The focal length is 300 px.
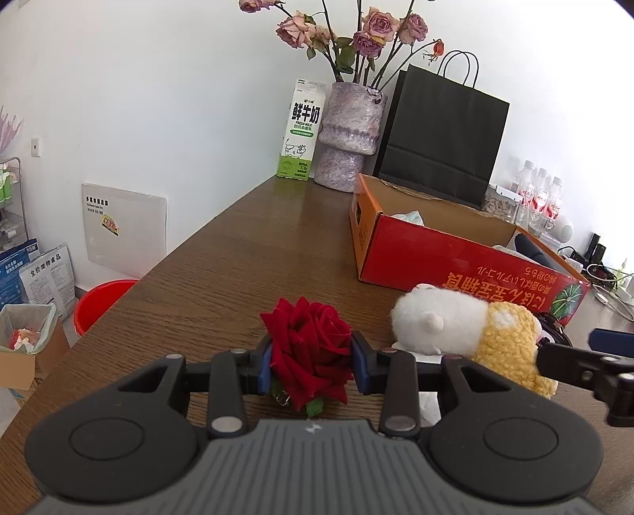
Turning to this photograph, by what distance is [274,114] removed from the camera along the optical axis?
69.3 cm

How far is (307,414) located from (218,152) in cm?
76.9

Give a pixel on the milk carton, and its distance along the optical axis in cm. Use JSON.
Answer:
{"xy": [300, 136], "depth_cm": 62.0}

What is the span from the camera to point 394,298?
0.28 meters

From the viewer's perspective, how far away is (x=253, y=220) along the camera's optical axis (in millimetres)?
387

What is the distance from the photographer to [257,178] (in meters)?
0.77

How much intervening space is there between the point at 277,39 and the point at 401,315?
754mm

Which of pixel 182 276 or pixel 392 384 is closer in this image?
pixel 392 384

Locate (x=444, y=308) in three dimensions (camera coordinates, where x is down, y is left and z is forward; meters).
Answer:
(0.030, -0.089, 0.188)

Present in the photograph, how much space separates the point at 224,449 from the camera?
1.94 inches

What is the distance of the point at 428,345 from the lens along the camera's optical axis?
18.3 centimetres

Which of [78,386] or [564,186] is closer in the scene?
[78,386]

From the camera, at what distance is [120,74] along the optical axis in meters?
0.65

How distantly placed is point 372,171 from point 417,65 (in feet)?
1.02

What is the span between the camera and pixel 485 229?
1.590 ft

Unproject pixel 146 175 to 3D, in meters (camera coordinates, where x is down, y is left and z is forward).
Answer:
(-0.284, 0.536, 0.802)

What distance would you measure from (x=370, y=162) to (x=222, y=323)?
572 millimetres
